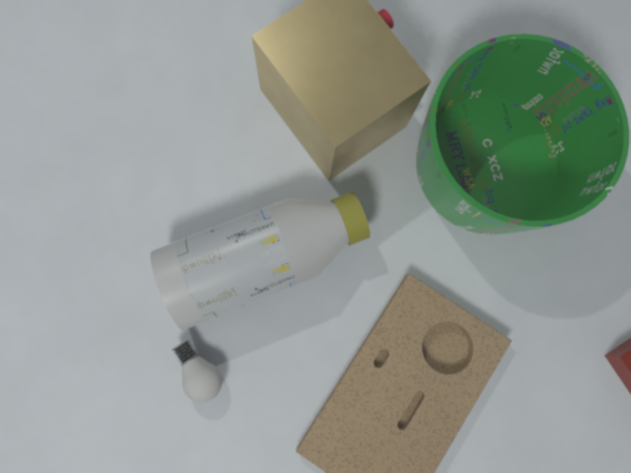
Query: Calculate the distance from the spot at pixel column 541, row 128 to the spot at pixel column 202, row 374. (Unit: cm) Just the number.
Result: 26.8
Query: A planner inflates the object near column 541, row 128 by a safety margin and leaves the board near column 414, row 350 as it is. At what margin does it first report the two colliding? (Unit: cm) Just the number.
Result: 4.3
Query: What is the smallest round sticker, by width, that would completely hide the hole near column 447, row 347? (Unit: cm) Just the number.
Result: 3.2
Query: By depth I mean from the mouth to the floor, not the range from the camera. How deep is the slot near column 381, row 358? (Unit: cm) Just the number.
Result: 0.7
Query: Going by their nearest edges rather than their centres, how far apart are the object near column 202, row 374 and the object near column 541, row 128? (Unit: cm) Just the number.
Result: 16.7
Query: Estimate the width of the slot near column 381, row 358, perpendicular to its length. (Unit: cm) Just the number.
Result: 0.6
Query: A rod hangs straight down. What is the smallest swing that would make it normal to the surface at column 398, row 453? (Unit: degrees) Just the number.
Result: 0
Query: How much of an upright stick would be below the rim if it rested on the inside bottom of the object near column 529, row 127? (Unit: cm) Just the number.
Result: 6.5
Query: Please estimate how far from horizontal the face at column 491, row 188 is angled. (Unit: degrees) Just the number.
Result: 0
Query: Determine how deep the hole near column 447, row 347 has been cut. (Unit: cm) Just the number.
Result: 1.0
